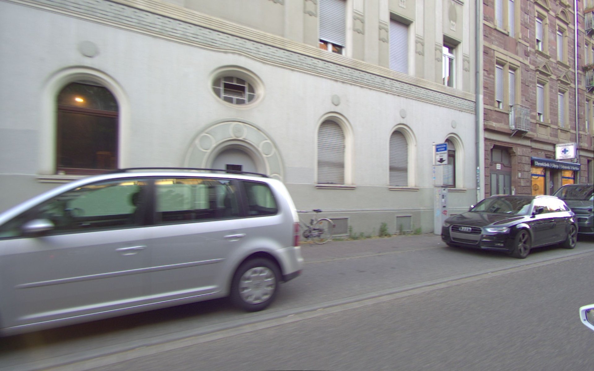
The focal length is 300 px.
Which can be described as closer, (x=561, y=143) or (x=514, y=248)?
(x=514, y=248)

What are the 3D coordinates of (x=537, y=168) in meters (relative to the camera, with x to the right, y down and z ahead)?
(12.60, -0.95, 16.09)

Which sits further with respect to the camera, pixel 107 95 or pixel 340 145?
pixel 340 145

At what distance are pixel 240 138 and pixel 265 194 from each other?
429 centimetres

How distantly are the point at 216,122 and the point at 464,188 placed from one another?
1038 centimetres

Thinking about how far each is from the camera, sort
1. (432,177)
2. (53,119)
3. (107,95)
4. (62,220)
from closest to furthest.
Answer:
(62,220) → (53,119) → (107,95) → (432,177)

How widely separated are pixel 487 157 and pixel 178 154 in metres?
13.1

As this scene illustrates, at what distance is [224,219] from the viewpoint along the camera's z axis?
3495mm

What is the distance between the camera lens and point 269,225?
12.3 feet

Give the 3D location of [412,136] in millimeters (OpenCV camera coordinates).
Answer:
(4117, -1784, 11062)

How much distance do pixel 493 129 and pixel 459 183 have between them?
10.6 feet

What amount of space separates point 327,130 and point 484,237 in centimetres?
506

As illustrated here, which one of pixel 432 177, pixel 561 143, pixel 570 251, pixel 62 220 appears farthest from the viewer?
pixel 561 143

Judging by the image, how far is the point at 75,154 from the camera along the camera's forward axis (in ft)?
32.2

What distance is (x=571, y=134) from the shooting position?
713 inches

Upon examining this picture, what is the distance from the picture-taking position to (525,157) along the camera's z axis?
1490 cm

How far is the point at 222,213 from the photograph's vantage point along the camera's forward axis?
358 cm

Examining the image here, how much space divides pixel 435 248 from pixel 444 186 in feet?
13.1

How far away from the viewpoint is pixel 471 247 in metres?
7.64

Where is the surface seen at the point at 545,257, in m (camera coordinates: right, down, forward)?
(5.54, 1.51, 6.84)

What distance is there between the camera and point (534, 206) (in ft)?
24.6

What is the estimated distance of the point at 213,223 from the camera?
341 centimetres

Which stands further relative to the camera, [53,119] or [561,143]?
[561,143]
